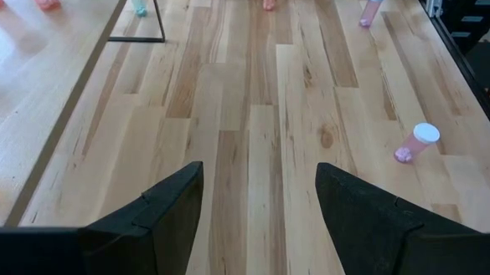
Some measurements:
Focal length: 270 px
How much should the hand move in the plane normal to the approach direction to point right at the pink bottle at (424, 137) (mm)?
right by 203, down by 61

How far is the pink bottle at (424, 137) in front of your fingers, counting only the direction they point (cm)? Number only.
19.5

